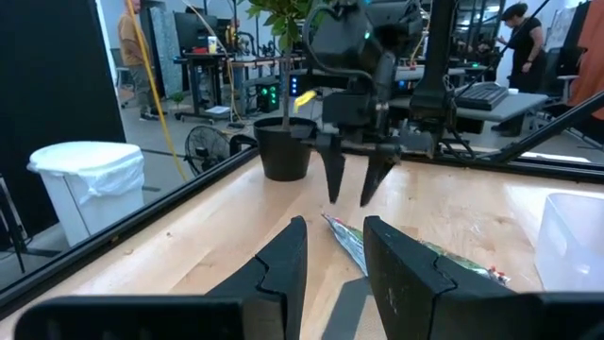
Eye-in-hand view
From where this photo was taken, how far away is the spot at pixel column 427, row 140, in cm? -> ~34.2 cm
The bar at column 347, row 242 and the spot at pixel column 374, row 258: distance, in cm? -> ~28.0 cm
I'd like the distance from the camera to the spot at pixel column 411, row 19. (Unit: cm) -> ~38.1 cm
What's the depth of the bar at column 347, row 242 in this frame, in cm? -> ~36.3 cm
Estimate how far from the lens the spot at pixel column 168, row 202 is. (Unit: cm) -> ~45.4 cm
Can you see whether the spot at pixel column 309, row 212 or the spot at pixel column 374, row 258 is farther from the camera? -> The spot at pixel column 309, row 212
